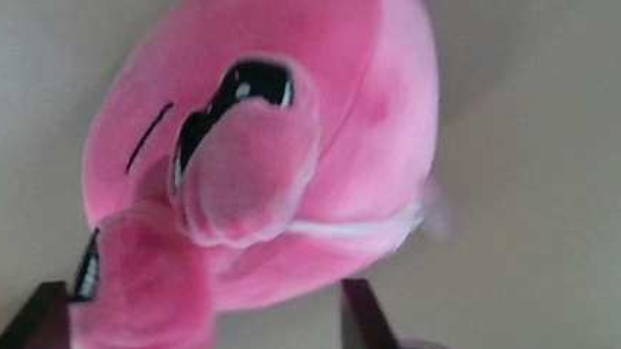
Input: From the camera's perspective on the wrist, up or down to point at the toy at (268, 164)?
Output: Nudge it up.
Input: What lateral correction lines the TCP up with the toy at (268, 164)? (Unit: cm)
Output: About 1.9 centimeters to the right.
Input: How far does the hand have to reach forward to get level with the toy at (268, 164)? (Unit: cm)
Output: Estimated 1.6 centimeters.
